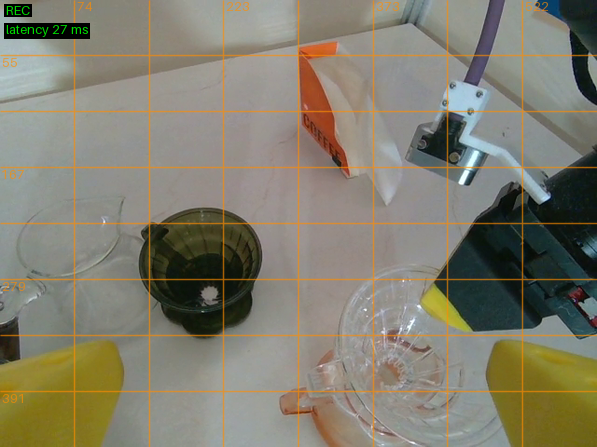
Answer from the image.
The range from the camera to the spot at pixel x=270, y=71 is 64.0 cm.
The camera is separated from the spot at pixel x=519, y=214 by 17.5 cm.
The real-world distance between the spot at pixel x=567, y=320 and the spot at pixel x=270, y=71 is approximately 58.8 cm.
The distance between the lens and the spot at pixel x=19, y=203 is 42.9 cm.
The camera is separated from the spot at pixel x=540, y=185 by 18.0 cm.
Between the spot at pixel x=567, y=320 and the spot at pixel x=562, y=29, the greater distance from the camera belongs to the spot at pixel x=562, y=29.
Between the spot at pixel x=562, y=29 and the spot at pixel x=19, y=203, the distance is 84.8 cm.
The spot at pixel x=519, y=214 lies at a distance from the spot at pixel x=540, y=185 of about 2.0 cm.
